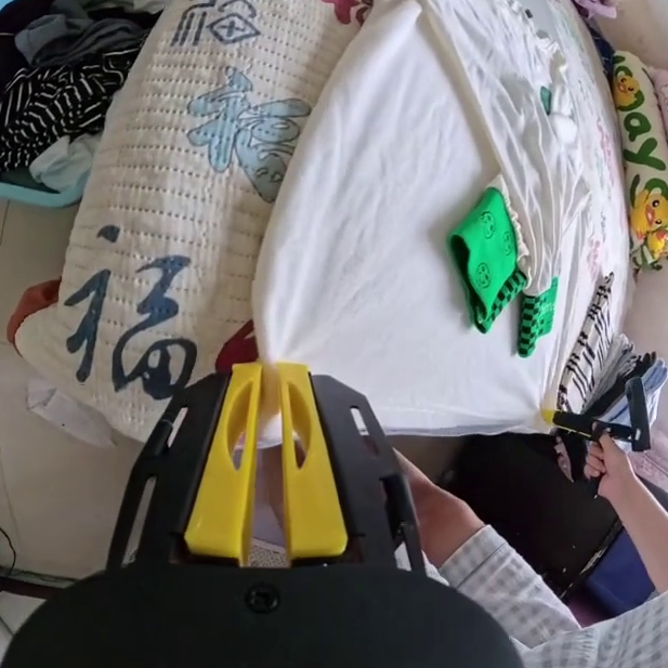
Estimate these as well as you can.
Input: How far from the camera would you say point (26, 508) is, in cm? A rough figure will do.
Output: Around 45 cm
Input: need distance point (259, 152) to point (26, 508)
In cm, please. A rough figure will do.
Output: Around 101 cm
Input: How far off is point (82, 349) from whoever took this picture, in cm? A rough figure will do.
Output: Around 14 cm
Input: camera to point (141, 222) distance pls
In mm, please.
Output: Around 144 mm
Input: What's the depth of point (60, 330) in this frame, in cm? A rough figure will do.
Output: Around 15 cm
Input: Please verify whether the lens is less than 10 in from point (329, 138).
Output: Yes
